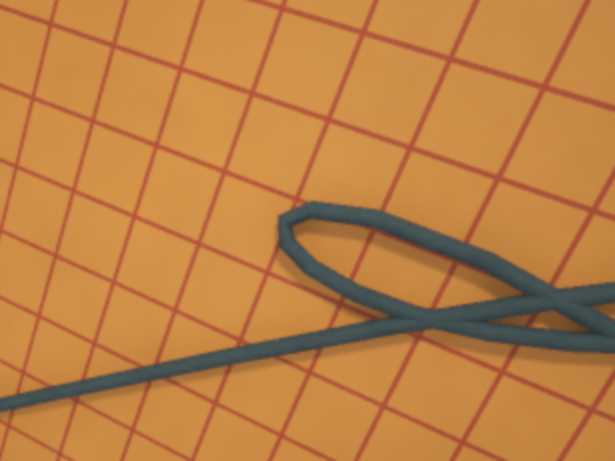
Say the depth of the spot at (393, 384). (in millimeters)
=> 193 millimeters
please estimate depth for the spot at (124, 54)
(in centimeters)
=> 19.9 centimeters
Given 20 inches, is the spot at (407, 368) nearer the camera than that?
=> Yes
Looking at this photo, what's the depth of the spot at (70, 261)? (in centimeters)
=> 20.7 centimeters
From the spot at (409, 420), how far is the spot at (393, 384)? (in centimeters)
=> 1.4 centimeters
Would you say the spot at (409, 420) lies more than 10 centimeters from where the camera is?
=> Yes
